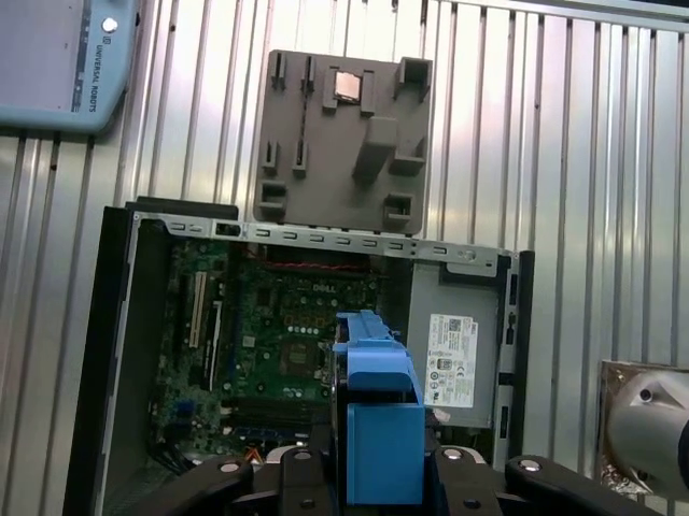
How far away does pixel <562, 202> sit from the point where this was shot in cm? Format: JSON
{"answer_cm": 55.3}
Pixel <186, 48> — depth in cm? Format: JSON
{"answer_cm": 53.4}
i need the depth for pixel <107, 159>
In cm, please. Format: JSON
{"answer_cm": 51.7}
